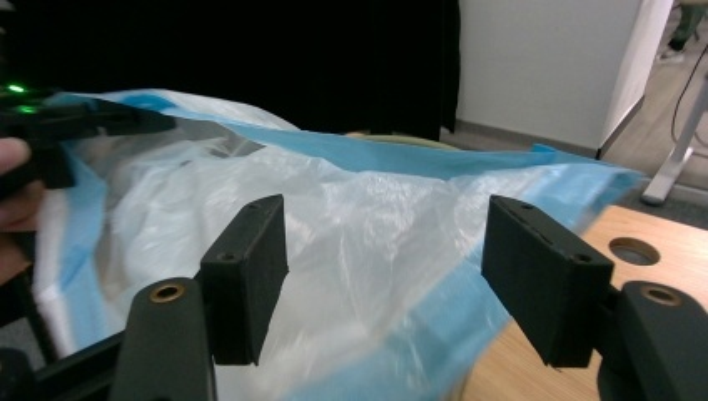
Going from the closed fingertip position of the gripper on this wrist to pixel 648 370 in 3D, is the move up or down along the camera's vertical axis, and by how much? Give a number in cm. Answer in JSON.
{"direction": "down", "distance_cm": 1.8}

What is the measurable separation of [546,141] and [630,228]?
149.0cm

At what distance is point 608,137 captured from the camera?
1692 mm

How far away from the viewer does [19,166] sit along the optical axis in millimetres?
213

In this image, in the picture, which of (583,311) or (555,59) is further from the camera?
(555,59)

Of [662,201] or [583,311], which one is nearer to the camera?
[583,311]

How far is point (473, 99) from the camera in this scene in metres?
1.94

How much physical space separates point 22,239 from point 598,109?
6.279 feet

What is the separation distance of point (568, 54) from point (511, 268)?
182.6 cm

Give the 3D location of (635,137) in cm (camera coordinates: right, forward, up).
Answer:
(141.7, 180.9, 31.2)

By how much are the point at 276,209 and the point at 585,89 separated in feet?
6.13

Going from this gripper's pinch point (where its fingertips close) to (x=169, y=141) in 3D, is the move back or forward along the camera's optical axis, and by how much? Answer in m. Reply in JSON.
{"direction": "forward", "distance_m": 0.114}

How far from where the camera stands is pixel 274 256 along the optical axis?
94 mm

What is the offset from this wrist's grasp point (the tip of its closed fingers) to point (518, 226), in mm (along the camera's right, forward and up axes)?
(29, -28, 0)

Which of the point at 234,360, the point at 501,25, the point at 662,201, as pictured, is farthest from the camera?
the point at 501,25

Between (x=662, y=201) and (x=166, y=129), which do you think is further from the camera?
(x=662, y=201)

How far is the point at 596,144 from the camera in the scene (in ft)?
5.43

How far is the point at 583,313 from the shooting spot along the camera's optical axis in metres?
0.07

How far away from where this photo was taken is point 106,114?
0.678 feet

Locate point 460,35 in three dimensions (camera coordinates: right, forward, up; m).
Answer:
(0.534, 1.811, 0.821)

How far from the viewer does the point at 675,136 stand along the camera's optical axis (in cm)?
177.3

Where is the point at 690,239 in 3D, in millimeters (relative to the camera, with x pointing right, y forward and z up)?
(404, 432, -48)

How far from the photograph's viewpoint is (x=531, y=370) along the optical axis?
330 mm

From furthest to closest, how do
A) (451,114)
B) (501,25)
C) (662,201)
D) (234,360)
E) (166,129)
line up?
(451,114) → (501,25) → (662,201) → (166,129) → (234,360)

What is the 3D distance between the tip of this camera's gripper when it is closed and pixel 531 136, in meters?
1.96

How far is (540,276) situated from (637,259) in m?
0.45

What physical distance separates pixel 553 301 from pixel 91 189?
253 millimetres
